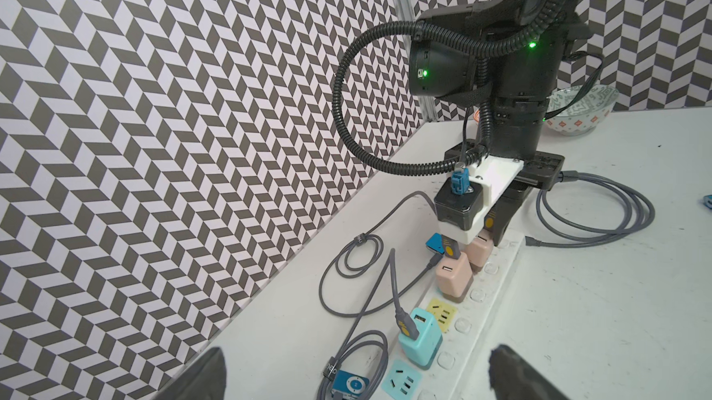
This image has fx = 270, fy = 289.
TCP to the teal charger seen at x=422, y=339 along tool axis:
135 mm
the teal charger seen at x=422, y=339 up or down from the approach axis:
Down
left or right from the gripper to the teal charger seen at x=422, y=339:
Right
